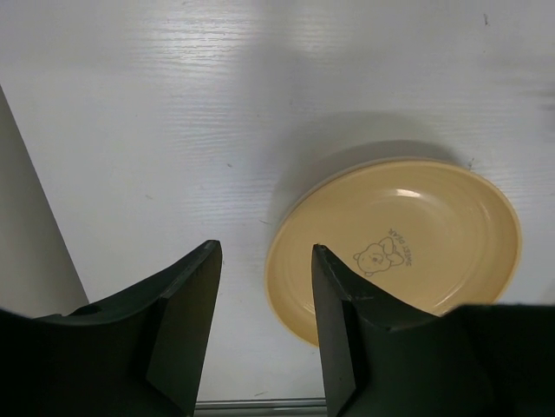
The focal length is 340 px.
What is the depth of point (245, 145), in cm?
25.3
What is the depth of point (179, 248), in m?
0.297
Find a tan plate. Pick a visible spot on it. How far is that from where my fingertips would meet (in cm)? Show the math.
Where the fingertips would meet: at (263, 250), depth ~ 14.9 cm
Tan plate: at (427, 229), depth ~ 28.6 cm
Forward = object depth - fingertip depth = 28.6 - 14.9 = 13.7 cm
Right of the fingertips ~ 13.2 cm
Down from the fingertips ~ -0.2 cm
Straight-line distance = sqrt(forward**2 + right**2 + down**2) = sqrt(13.7**2 + 13.2**2 + (-0.2)**2) = 19.0 cm
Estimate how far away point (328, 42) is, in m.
0.219
